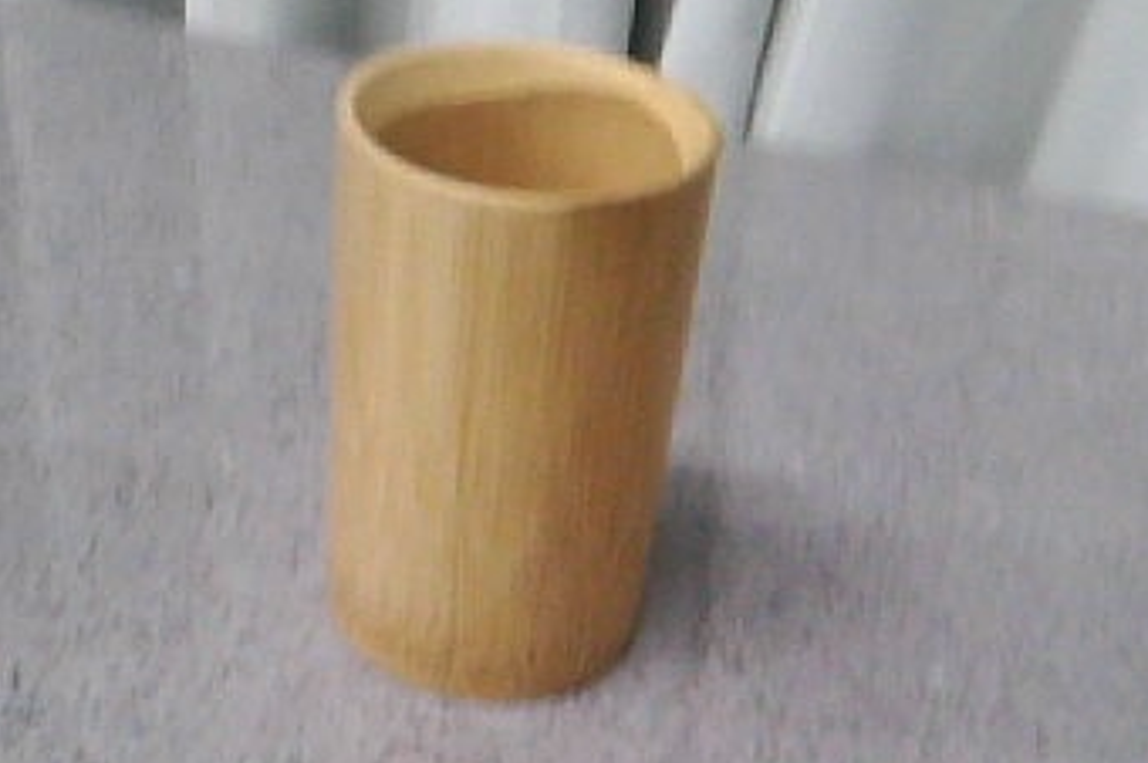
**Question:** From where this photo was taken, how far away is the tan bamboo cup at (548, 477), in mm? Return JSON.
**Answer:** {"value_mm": 354}

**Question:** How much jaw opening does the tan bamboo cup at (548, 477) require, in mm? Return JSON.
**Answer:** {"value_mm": 74}

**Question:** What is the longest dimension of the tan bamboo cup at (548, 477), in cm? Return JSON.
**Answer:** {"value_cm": 14.9}

